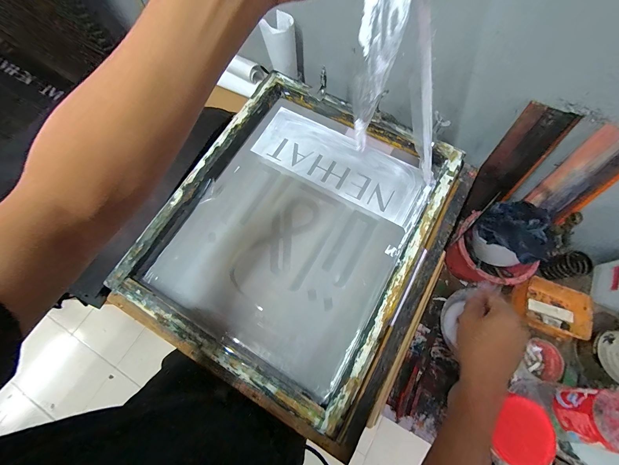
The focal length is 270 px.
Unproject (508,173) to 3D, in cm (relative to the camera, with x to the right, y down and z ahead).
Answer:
(42.5, -12.5, 56.7)

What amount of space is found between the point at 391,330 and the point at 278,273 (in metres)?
0.225

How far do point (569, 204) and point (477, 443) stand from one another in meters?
0.532

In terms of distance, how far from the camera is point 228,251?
20.36 inches

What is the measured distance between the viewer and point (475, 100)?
0.592 metres

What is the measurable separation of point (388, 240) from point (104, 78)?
1.502ft

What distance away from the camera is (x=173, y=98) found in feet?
0.667

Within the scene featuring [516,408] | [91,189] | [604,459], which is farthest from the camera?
[604,459]

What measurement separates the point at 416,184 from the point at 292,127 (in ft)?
0.988

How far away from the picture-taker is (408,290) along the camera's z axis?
0.486m

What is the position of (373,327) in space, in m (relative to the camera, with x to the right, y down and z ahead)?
(0.103, 0.154, 0.429)

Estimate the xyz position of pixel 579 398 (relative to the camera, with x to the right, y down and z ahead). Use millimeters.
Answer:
(413, 253, 405)

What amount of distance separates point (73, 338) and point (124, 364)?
0.278 meters

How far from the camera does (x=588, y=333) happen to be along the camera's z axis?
549 millimetres

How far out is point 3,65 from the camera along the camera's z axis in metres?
1.403

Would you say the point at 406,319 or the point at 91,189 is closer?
the point at 91,189

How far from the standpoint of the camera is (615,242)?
25.65 inches

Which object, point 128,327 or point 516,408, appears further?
point 128,327

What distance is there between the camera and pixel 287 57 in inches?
26.05

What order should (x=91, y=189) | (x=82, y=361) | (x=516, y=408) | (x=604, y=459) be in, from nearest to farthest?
1. (x=91, y=189)
2. (x=516, y=408)
3. (x=604, y=459)
4. (x=82, y=361)

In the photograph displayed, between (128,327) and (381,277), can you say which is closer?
(381,277)

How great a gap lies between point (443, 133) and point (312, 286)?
0.483 meters

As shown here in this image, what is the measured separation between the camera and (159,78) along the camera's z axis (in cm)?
19.2
